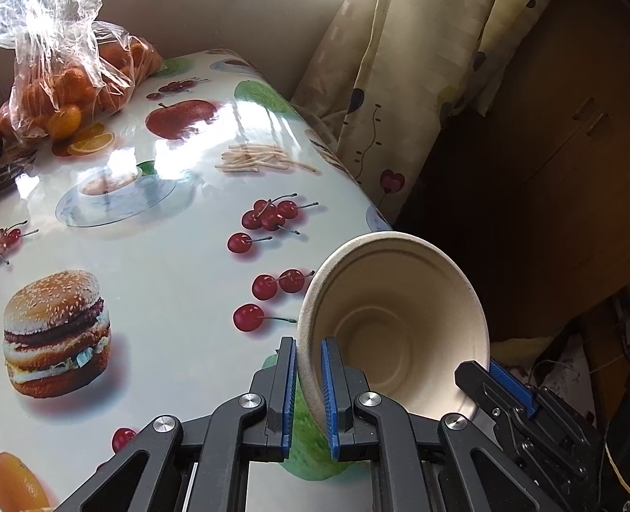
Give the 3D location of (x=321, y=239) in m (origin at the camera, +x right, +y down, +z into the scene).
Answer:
(0.005, -0.014, 0.228)

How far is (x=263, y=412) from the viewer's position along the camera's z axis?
0.073 meters

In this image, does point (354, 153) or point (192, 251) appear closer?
point (192, 251)

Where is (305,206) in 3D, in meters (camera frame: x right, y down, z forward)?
(-0.008, -0.043, 0.239)

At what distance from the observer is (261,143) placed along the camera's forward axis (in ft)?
0.874

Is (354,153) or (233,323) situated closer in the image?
(233,323)

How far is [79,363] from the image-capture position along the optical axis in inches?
4.47

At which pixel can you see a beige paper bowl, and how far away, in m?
(398, 315), 0.186 m

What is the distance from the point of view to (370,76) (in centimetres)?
34.4

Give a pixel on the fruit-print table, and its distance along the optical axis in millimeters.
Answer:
(149, 243), 174 millimeters

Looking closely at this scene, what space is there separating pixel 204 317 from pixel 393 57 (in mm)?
405

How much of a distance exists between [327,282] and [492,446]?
103 millimetres

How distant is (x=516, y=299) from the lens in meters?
0.677

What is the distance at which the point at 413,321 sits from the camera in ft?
0.601

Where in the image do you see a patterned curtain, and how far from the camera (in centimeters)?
(398,84), 34.3 centimeters

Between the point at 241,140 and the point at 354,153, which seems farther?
the point at 354,153

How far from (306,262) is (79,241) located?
7.05 inches

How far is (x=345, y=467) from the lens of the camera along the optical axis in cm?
14.0

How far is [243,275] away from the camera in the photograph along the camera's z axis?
189 mm

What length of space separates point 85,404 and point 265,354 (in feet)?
0.400
